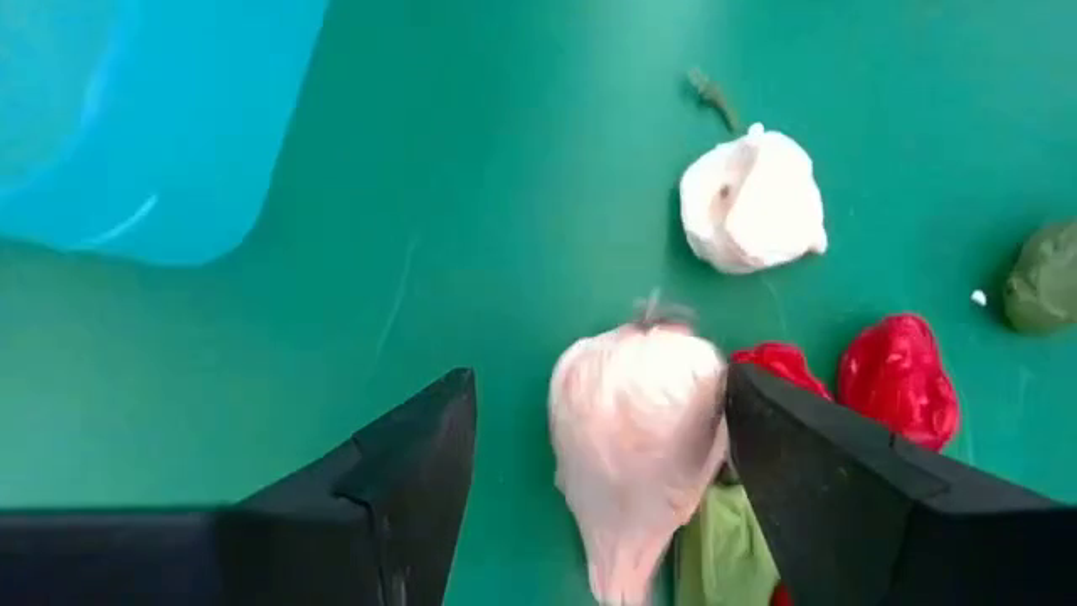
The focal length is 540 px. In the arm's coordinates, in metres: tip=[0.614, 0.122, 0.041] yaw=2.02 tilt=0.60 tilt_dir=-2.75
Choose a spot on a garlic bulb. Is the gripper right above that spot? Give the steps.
Garlic bulb: pixel (636, 441)
Going straight down, the gripper lands at: (589, 394)
Error right in the image ≈ 0.006 m
Error up in the image ≈ -0.008 m
Image right, in the arm's axes = (cos(yaw), sin(yaw)) = (cos(2.02), sin(2.02)) = (-0.434, 0.901)
Image up, in the arm's axes = (-sin(yaw), cos(yaw)) = (-0.901, -0.434)
Move = error right × image right + error up × image up = 0.006 × (-0.434, 0.901) + (-0.008) × (-0.901, -0.434) = (0.005, 0.009) m
Goal = tip + move = (0.614, 0.122) + (0.005, 0.009) = (0.619, 0.131) m
Distance to move = √(0.005² + 0.009²) = 0.010 m
Lined up (within 0.02 m)? 0.010 < 0.02, so yes
